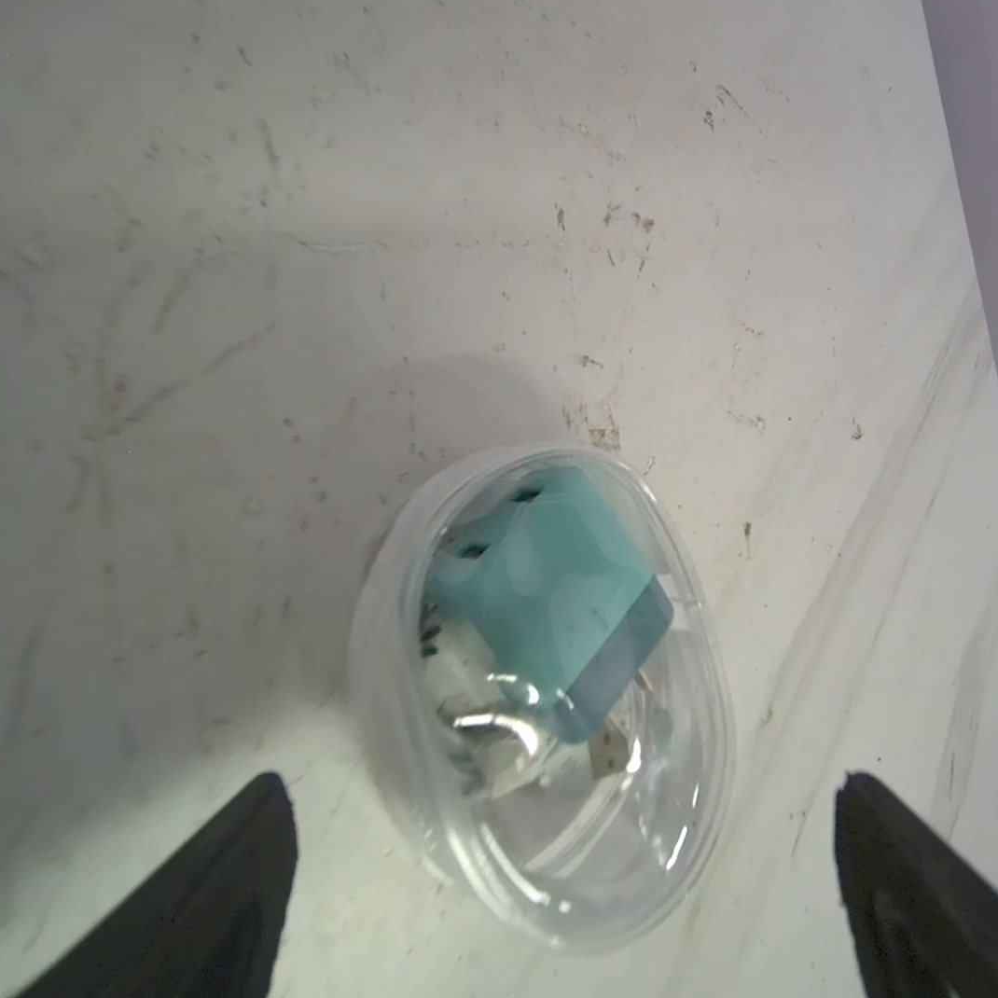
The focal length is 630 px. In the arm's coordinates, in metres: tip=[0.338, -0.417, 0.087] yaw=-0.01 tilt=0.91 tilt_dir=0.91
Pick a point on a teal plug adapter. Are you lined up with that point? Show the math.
Teal plug adapter: at (553, 594)
Where the gripper would land if it went straight down: (394, 736)
Gap right in the image: about 0.019 m
Gap up in the image: about 0.031 m
Image right, in the arm's axes = (cos(yaw), sin(yaw)) = (cos(-0.01), sin(-0.01)) = (1.000, -0.010)
Image up, in the arm's axes = (-sin(yaw), cos(yaw)) = (0.010, 1.000)
Move = gap right * image right + gap up * image up = 0.019 * (1.000, -0.010) + 0.031 * (0.010, 1.000) = (0.019, 0.031) m
Goal = tip + move = (0.338, -0.417) + (0.019, 0.031) = (0.357, -0.386) m
Distance to move = sqrt(0.019^2 + 0.031^2) = 0.036 m
Lined up (within 0.02 m)? 0.036 >= 0.02, so no
